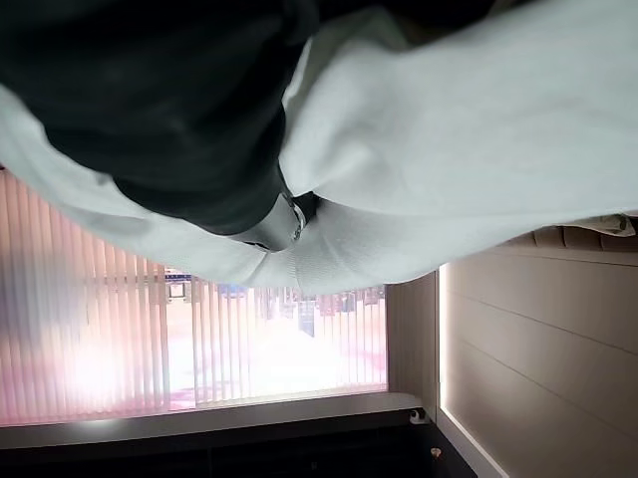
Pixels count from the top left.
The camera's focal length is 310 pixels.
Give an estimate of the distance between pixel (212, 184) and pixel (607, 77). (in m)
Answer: 0.104 metres.
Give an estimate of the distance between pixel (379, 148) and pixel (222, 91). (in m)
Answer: 0.044 metres.
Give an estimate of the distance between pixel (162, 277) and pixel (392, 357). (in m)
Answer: 1.447 metres.
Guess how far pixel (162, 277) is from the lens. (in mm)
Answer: 1787 millimetres.
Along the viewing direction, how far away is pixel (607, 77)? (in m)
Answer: 0.074 metres.
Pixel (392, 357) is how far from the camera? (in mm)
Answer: 1955 millimetres.
